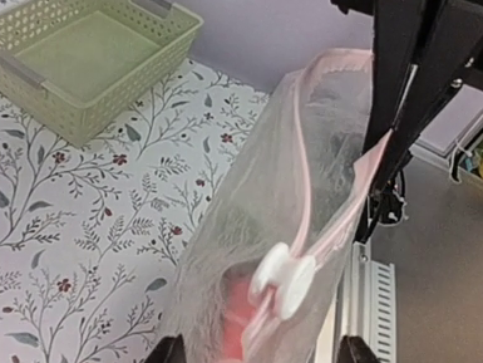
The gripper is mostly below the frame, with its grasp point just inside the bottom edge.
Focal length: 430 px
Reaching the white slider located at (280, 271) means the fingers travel 0.5 cm right, 1.0 cm up and 1.9 cm forward.
